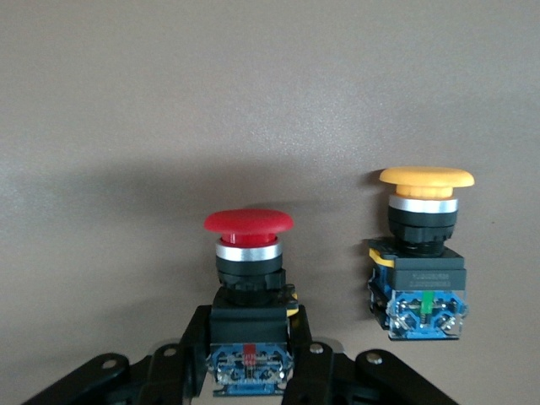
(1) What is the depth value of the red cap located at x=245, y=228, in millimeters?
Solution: 130 mm
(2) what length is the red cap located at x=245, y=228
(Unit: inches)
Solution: 1.4 in
